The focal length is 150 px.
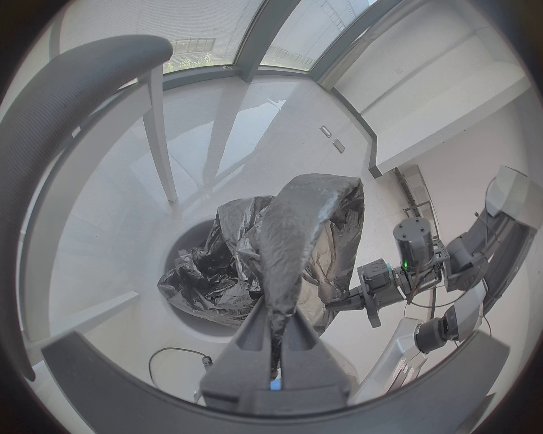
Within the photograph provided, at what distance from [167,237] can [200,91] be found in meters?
0.801

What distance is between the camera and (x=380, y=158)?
1280 mm

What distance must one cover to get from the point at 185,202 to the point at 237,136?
39.6cm

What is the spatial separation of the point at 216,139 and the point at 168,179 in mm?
356

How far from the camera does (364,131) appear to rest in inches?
72.01

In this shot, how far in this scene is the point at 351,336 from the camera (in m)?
0.611

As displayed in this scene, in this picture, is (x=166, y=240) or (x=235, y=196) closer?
(x=166, y=240)

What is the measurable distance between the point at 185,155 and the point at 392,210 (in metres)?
1.963

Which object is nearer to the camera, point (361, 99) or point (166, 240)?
point (166, 240)

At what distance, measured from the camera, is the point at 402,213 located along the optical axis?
1.647 meters

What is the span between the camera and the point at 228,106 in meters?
0.665

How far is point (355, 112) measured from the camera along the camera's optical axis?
1.812 m

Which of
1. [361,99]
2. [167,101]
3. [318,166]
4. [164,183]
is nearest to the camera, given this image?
[164,183]

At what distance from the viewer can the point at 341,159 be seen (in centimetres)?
105.6

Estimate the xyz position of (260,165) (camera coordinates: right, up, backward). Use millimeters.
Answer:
(-49, 232, -642)

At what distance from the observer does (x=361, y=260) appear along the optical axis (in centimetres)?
81.8

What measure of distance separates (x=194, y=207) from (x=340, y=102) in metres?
2.496

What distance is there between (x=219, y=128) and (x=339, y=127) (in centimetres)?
127.6

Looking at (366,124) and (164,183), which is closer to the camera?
(164,183)

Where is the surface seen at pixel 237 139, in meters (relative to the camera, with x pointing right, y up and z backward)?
(-0.159, 0.364, -0.627)

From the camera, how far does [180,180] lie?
0.462 meters

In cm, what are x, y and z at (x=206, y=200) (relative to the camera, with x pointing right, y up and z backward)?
(-22.8, 5.9, -49.0)

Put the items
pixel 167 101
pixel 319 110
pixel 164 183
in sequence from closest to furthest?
pixel 164 183, pixel 167 101, pixel 319 110
